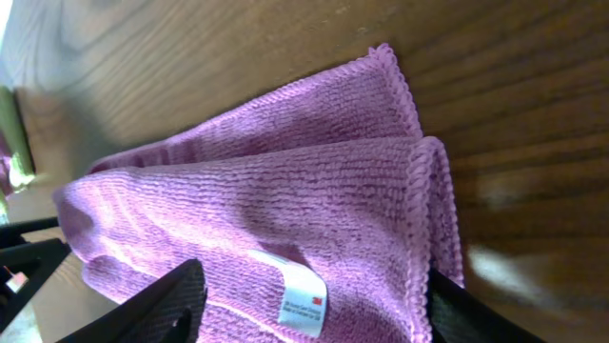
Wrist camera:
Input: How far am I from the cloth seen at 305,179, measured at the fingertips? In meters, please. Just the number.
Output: 0.032
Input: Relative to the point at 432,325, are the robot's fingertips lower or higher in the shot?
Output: higher
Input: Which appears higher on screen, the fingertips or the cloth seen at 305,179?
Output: the cloth seen at 305,179
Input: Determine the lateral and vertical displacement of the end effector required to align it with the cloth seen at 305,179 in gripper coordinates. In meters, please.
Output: 0.001 to the right and 0.030 up
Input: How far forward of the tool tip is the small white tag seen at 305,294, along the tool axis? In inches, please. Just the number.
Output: 0.4
